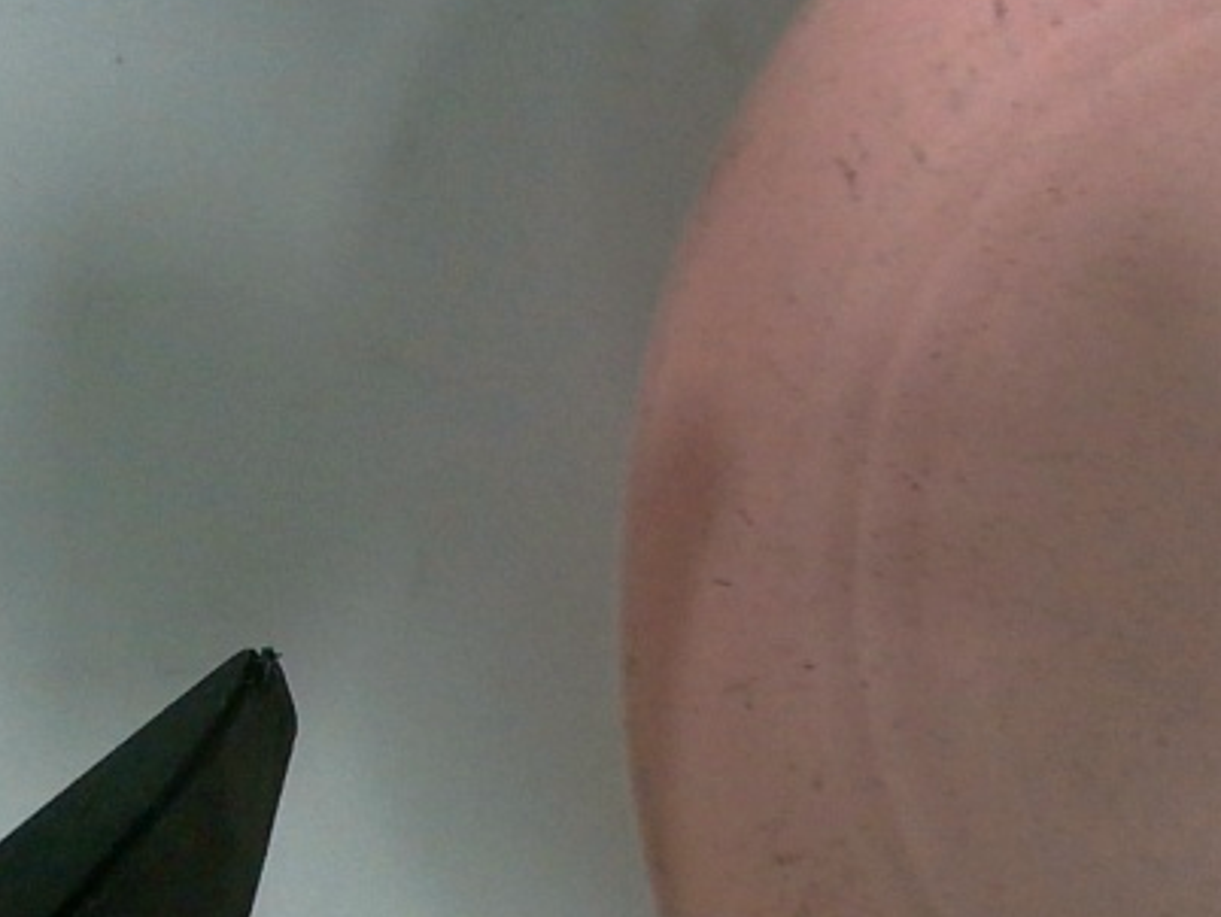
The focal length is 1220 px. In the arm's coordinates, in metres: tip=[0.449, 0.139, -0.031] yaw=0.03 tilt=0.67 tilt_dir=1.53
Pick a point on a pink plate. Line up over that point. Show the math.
Pink plate: at (1201, 423)
Where the gripper would land: (710, 644)
Gap right in the picture ≈ 0.066 m
Gap up in the picture ≈ 0.028 m
Picture right, in the arm's axes = (cos(yaw), sin(yaw)) = (cos(0.03), sin(0.03)) = (1.000, 0.030)
Picture up, in the arm's axes = (-sin(yaw), cos(yaw)) = (-0.030, 1.000)
Move = gap right × picture right + gap up × picture up = 0.066 × (1.000, 0.030) + 0.028 × (-0.030, 1.000) = (0.065, 0.030) m
Target = tip + move = (0.449, 0.139) + (0.065, 0.030) = (0.514, 0.169) m
Length of the move = √(0.065² + 0.030²) = 0.072 m
Lined up to begin with (within 0.02 m)? 0.072 ≥ 0.02, so no
